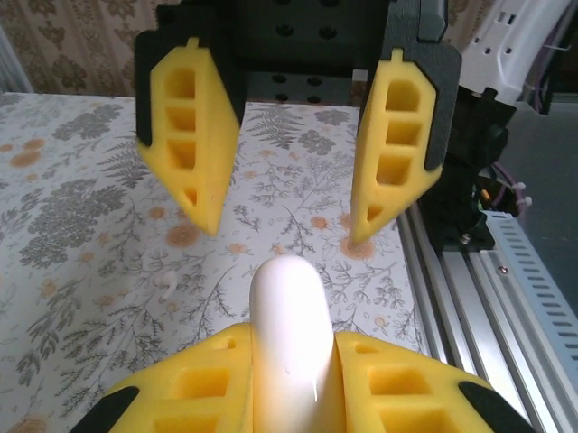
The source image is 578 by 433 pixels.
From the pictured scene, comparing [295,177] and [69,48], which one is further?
[69,48]

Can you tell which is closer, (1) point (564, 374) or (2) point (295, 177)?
(1) point (564, 374)

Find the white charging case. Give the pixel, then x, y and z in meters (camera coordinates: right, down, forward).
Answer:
(287, 307), at (-0.001, 0.022, 0.084)

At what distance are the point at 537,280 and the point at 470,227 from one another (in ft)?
0.283

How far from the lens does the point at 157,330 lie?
32.5cm

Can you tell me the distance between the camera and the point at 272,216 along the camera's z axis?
438 millimetres

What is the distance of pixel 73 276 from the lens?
36.6 centimetres

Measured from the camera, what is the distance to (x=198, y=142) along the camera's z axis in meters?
0.119

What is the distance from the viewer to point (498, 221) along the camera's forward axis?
1.444 feet

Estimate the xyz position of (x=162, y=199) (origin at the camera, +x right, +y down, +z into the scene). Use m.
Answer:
(-0.169, -0.022, 0.457)

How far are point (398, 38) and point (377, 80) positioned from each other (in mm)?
14

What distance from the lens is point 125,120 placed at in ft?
1.985

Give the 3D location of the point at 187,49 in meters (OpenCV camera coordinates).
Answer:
(-0.035, -0.056, 0.116)

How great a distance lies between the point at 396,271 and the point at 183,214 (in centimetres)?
26.1

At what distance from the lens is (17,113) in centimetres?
61.6

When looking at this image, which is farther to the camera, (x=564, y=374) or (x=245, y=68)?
(x=564, y=374)

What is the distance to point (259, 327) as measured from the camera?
83 millimetres

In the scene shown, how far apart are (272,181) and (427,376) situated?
0.434m
